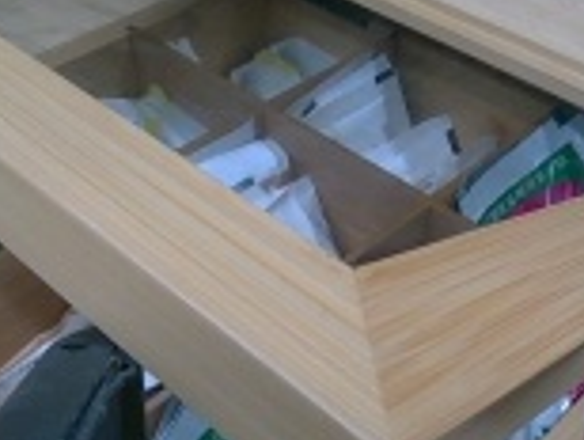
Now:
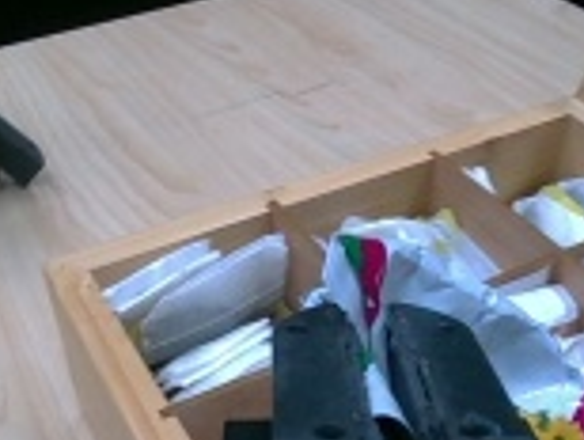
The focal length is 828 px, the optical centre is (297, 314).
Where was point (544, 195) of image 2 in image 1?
[258, 61]
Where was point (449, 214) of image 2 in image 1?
[158, 89]
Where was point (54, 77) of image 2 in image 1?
out of view
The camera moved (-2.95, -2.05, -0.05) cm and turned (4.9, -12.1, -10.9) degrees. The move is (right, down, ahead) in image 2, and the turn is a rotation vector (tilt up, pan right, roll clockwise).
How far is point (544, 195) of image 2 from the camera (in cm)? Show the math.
Match in image 1: (258, 61)
Lens distortion: small
With the camera's turn undone = (258, 61) rotated by (-4.9, 12.1, 10.9) degrees = (474, 146)
Parallax in x = 474 - 544 = -70 px
Pixels from centre = 474 - 297 = 177 px
Depth = (focal length × move right - pixels from centre × move ahead) / parallax = (828 × (-2.95) - 177 × (-0.05)) / (-70) = (-2442.6 - (-8.85)) / (-70) = -2433.75 / (-70) = 34.8 cm
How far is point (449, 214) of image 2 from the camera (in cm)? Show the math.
Match in image 1: (158, 89)
Lens distortion: small
With the camera's turn undone = (158, 89) rotated by (-4.9, 12.1, 10.9) degrees = (371, 160)
Parallax in x = 371 - 449 = -78 px
Pixels from centre = 371 - 297 = 74 px
Depth = (focal length × move right - pixels from centre × move ahead) / parallax = (828 × (-2.95) - 74 × (-0.05)) / (-78) = (-2442.6 - (-3.7)) / (-78) = -2438.9 / (-78) = 31.3 cm
